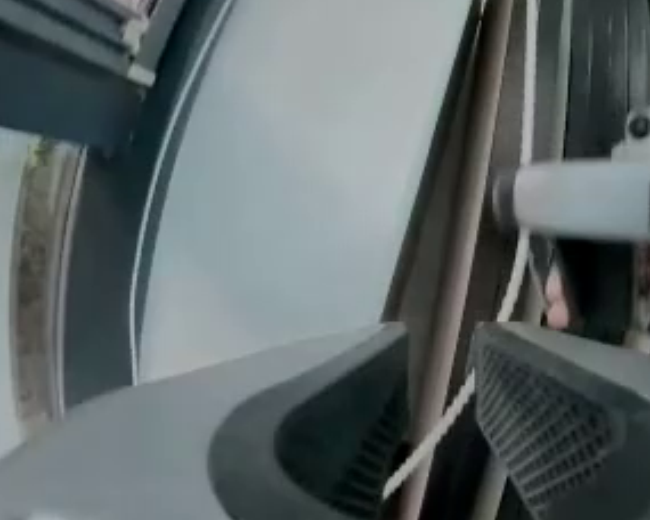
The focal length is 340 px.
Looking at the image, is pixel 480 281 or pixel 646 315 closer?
pixel 646 315

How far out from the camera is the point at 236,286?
0.378m

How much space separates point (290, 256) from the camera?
1.160 feet

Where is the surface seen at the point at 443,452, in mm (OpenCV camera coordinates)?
(120, 226, 374)

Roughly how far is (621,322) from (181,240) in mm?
404

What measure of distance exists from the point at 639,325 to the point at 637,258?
0.045 metres

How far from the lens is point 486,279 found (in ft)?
1.074

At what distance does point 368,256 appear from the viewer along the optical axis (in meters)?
0.330

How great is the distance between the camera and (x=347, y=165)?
322 millimetres

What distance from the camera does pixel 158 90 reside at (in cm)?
33.5

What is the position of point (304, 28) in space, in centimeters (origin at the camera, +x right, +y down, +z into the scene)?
(-3.4, -23.5, 31.3)

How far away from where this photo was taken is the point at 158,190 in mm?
376

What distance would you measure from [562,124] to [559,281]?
0.349 meters

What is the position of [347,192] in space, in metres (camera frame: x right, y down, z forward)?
(0.020, -0.063, 0.326)

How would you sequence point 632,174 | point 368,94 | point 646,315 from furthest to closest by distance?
point 368,94 → point 646,315 → point 632,174

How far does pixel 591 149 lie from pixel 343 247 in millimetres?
364

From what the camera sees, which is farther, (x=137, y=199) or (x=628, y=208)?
(x=137, y=199)

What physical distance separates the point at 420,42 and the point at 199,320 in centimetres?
37.6

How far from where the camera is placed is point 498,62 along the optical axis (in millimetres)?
292

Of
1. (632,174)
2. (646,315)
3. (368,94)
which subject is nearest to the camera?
(632,174)

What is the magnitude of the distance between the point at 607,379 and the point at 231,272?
35.3 cm

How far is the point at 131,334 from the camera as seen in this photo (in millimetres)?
425
